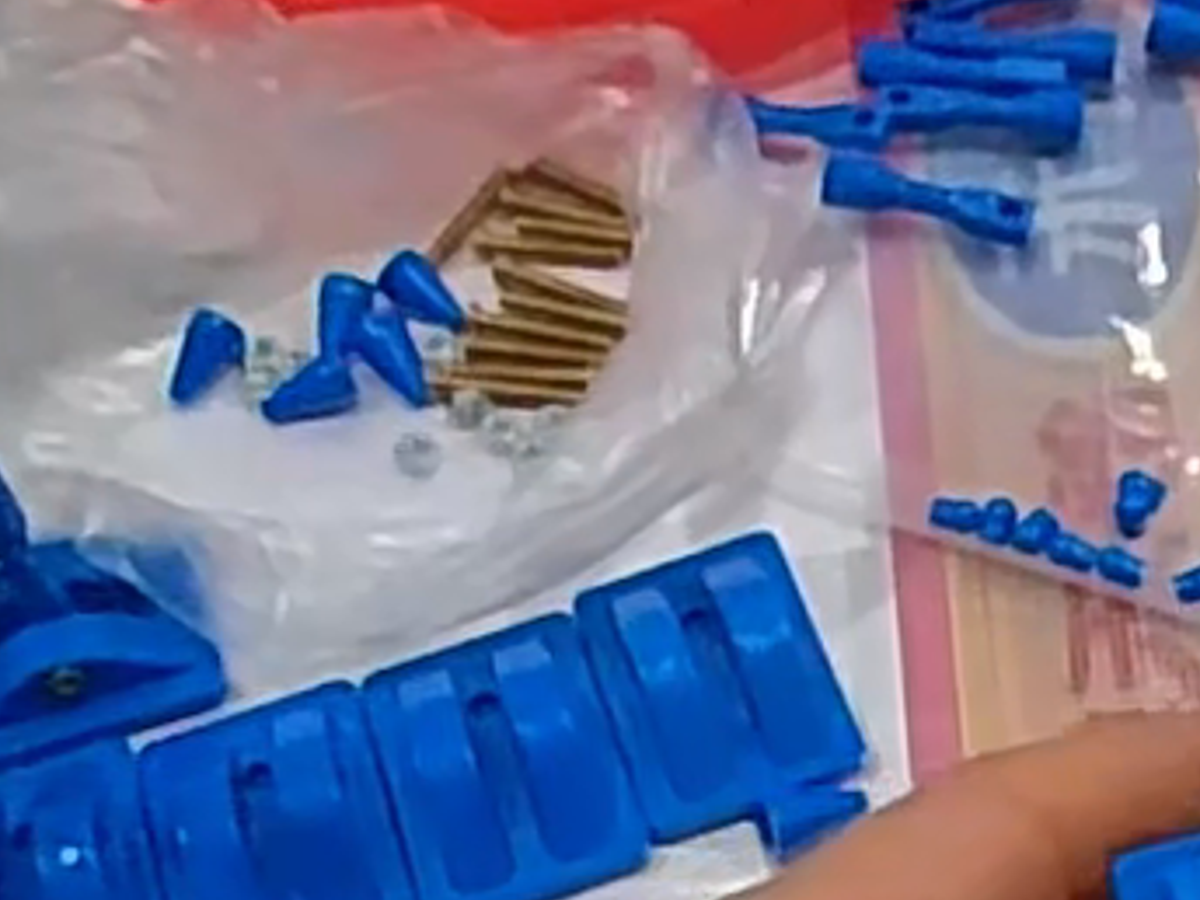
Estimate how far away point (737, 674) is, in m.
0.33
